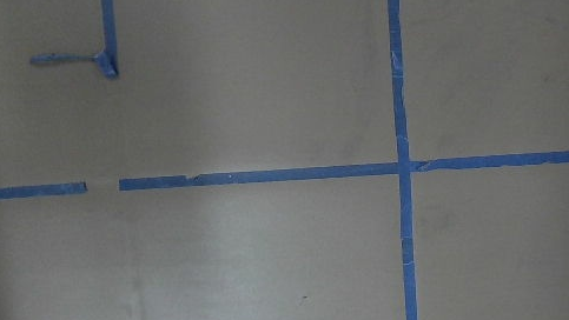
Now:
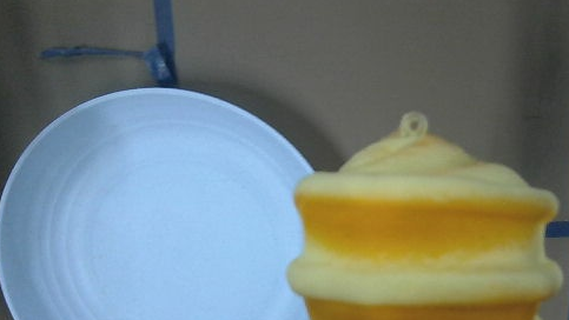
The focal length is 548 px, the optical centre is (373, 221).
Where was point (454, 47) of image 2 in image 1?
[301, 43]
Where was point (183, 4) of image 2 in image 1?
[120, 24]
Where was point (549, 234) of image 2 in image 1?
[380, 172]
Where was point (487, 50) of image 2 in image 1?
[323, 44]
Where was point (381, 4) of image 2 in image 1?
[250, 17]
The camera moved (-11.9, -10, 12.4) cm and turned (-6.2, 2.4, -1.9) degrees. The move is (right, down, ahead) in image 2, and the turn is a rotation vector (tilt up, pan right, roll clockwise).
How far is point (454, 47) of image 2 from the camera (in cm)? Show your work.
In image 1: (301, 43)
Lens distortion: small
Without the rotation = (301, 43) rotated by (6.2, -2.4, 1.9) degrees = (281, -29)
Shift in x = 281 - 454 = -173 px
Pixels from centre = 281 - 373 = -92 px
Depth = (focal length * move right - pixels from centre * move ahead) / shift = (548 * (-11.9) - (-92) * 12.4) / (-173) = (-6521.2 - (-1140.8)) / (-173) = -5380.4 / (-173) = 31.1 cm
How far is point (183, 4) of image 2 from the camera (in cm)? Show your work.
In image 1: (120, 24)
Lens distortion: small
Without the rotation = (120, 24) rotated by (6.2, -2.4, 1.9) degrees = (87, -60)
Shift in x = 87 - 183 = -96 px
Pixels from centre = 87 - 373 = -286 px
Depth = (focal length * move right - pixels from centre * move ahead) / shift = (548 * (-11.9) - (-286) * 12.4) / (-96) = (-6521.2 - (-3546.4)) / (-96) = -2974.8 / (-96) = 31.0 cm
